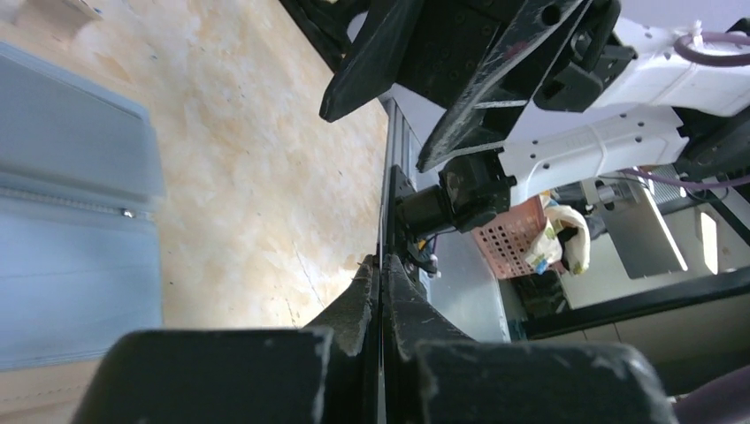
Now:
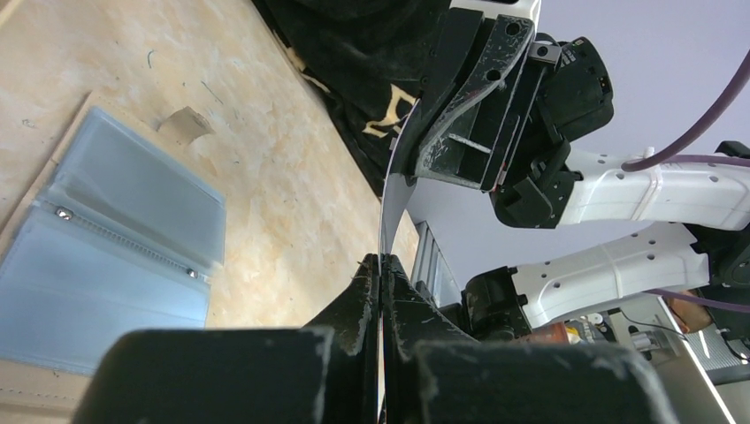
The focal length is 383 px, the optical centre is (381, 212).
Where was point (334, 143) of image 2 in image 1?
[277, 16]
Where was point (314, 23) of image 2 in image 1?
out of view
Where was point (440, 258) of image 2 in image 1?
[412, 135]
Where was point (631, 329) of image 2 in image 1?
[597, 183]
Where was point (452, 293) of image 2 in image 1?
[427, 171]
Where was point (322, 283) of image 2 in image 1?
[291, 188]
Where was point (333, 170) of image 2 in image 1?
[282, 51]
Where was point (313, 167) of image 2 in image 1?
[256, 50]
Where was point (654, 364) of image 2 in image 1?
[615, 212]
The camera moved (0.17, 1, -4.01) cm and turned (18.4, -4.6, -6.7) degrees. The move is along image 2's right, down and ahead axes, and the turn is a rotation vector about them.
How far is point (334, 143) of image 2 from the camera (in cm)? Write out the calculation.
Match in image 1: (277, 16)
Lens distortion: small
Corrected for the turn = (277, 16) rotated by (-18.4, 4.6, 6.7) degrees = (332, 147)
Disparity in y = 147 - 143 = 4 px, too small to triangulate
Estimated depth ≈ 51.9 cm
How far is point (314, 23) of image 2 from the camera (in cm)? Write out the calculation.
Match in image 1: out of view, so can't triangulate
Estimated depth ≈ 45.7 cm
